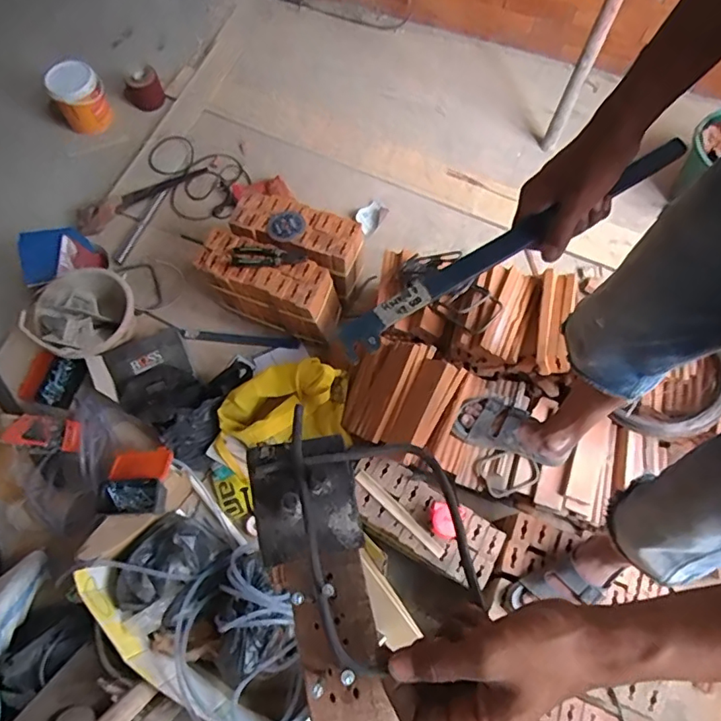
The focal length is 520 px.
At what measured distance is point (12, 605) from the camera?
3.534 feet

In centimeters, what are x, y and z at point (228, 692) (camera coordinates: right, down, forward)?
(-28.1, 70.5, 107.9)

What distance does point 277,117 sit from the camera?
183.8 centimetres

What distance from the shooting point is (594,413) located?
990 mm

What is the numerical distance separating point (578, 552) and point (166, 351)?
3.589 feet

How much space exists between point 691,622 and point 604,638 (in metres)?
0.052

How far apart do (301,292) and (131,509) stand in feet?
2.095

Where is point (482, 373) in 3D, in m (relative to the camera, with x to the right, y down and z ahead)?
(0.303, 0.033, 1.319)

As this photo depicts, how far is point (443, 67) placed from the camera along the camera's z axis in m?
1.922

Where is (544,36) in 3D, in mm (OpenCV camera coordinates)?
(611, -1078, 1811)

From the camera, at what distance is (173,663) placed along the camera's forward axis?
3.338 ft

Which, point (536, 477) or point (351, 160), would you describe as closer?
point (536, 477)

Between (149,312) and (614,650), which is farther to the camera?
(149,312)

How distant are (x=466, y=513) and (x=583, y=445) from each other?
30.8 cm

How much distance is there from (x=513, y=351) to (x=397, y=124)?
104.2cm

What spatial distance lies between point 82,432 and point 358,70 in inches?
60.10

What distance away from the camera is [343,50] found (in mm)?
1942

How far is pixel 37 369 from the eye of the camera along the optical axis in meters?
1.431

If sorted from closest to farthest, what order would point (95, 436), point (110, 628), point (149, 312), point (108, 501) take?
point (110, 628) < point (108, 501) < point (95, 436) < point (149, 312)

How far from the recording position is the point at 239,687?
3.330 ft

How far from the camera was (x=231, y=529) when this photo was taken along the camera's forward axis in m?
1.248

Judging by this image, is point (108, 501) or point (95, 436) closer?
point (108, 501)

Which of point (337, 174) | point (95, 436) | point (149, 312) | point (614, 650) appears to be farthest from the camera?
point (337, 174)
